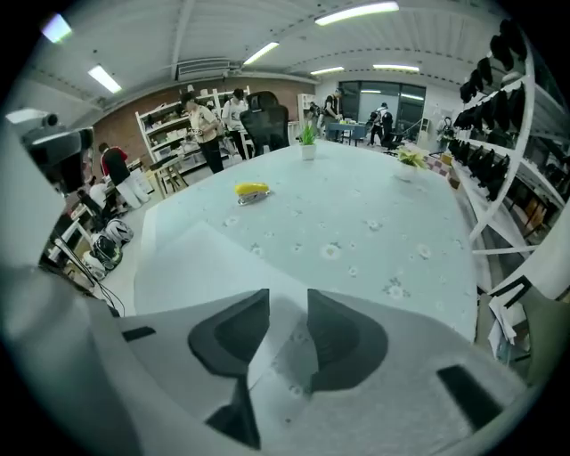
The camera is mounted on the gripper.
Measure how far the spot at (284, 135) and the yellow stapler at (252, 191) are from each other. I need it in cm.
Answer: 127.1 cm
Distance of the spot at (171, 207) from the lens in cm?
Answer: 26.0 cm
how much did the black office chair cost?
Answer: i can't tell the chair's price from a photo.
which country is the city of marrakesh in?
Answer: morocco
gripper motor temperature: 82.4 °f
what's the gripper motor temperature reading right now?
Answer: the gripper motor is reading 82.4 °f.
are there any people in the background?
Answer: yes, several
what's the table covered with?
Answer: a pale cloth with a flower pattern
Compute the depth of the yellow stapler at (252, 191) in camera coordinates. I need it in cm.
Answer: 23.1 cm
